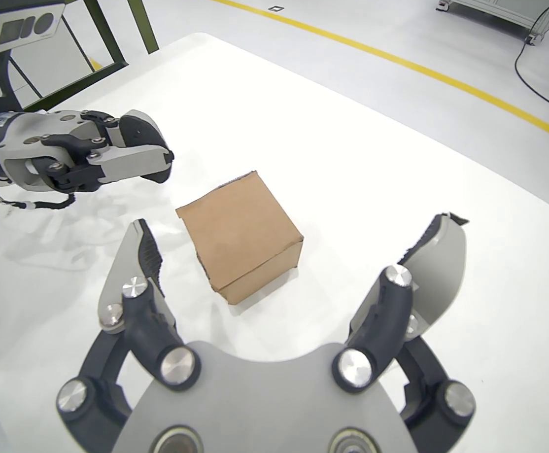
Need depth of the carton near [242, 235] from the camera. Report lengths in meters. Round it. 0.19 m or so.
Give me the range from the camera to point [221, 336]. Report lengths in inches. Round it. Estimated at 9 in.
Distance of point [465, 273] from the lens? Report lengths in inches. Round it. Looks like 10 in.
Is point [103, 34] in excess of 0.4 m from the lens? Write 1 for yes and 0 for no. 1
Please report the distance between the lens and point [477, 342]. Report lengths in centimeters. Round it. I'd say 23 cm.
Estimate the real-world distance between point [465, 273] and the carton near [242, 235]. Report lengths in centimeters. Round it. It comes to 25 cm.
